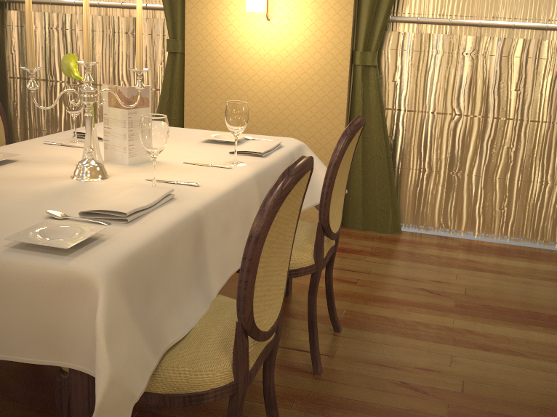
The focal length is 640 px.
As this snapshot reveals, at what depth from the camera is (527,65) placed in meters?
3.76

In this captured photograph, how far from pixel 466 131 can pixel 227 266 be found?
2.43 meters

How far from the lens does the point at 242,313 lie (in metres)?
1.48

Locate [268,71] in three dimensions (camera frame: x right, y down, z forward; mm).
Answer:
(-62, -862, 4029)

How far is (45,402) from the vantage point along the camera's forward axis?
220cm

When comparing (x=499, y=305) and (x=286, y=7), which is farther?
(x=286, y=7)

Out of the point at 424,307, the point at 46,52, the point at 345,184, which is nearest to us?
the point at 345,184

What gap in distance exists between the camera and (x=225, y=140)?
2.71 m

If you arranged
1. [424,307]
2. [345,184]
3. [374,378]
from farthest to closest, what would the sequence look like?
[424,307], [345,184], [374,378]

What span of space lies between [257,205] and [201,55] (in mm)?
2139

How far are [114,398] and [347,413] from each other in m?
1.11

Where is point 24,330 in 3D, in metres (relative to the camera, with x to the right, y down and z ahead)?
(-0.55, 0.27, 1.43)

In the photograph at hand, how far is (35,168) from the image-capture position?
2164 mm

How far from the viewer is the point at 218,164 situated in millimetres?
2355

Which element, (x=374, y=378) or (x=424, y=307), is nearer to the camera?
(x=374, y=378)

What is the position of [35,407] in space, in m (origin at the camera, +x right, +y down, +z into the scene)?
(-0.80, 0.65, 2.17)

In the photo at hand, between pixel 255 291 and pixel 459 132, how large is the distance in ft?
9.21

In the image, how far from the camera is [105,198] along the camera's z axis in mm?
1857

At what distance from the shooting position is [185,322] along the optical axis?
5.44ft

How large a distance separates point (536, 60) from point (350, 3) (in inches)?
45.1

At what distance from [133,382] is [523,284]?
2.58 metres

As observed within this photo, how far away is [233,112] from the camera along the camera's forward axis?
2.29 meters

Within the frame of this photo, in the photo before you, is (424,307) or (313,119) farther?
(313,119)
